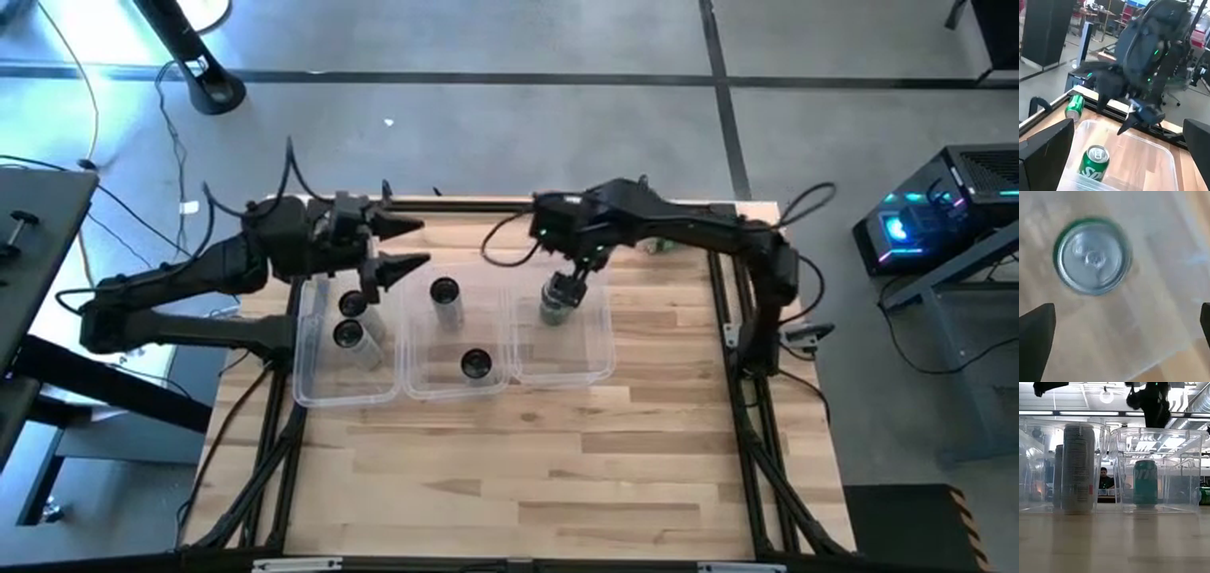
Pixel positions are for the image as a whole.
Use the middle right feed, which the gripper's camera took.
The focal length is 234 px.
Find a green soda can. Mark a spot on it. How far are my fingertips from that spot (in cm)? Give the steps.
Where the fingertips would meet: at (1131, 312), depth ≈ 10.9 cm
Green soda can: at (1091, 257), depth ≈ 17.4 cm
Forward = object depth - fingertip depth = 17.4 - 10.9 = 6.5 cm
Right of the fingertips ≈ -2.3 cm
Down from the fingertips ≈ -3.0 cm
Straight-line distance = sqrt(forward^2 + right^2 + down^2) = sqrt(6.5^2 + (-2.3)^2 + (-3.0)^2) = 7.5 cm
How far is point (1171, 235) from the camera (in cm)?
30.6
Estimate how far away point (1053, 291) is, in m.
0.301
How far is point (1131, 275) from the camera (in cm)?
30.9
